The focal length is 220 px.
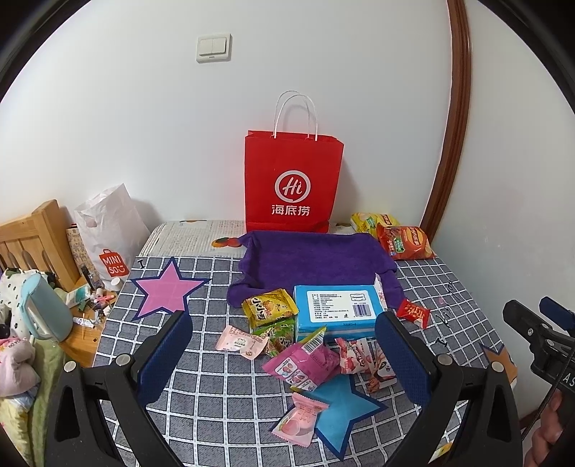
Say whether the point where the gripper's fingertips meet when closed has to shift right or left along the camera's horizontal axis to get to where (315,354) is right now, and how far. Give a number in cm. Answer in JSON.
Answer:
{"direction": "right", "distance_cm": 4.3}

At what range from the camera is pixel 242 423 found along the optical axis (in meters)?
0.225

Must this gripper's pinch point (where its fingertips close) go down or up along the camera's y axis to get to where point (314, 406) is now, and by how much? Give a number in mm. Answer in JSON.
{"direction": "down", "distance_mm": 179}

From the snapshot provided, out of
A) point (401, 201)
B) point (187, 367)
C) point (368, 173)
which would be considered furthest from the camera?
point (401, 201)

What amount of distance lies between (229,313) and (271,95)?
526mm

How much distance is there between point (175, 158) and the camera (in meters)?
0.530

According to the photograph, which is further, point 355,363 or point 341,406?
point 355,363

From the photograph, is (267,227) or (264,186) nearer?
(264,186)

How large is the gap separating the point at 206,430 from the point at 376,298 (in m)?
0.350

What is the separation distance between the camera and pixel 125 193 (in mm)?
478

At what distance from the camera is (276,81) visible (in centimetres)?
44.5

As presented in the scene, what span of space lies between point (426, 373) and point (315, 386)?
25.1cm

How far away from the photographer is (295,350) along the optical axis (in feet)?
0.912

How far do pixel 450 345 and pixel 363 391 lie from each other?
23.1cm

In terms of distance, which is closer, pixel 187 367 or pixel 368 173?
pixel 187 367

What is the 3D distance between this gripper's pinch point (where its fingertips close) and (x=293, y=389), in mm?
221

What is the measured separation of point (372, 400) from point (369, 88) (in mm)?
728

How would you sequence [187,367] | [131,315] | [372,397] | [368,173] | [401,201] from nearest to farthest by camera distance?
[372,397], [187,367], [131,315], [368,173], [401,201]

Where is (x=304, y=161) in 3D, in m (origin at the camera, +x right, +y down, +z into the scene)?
(0.048, -0.198, 0.471)

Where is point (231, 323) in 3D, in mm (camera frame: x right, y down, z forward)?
(-93, 133, 369)

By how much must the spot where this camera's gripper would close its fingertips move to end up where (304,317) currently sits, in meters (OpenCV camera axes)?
(0.034, 0.071, 0.202)

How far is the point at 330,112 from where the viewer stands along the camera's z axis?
1.680ft

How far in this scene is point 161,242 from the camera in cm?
53.9

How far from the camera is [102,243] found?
467 mm

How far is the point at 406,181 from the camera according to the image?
66.5 cm

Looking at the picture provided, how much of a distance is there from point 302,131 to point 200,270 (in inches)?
17.45

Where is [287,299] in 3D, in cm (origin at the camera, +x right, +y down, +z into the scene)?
(0.7, 8.5, 36.9)
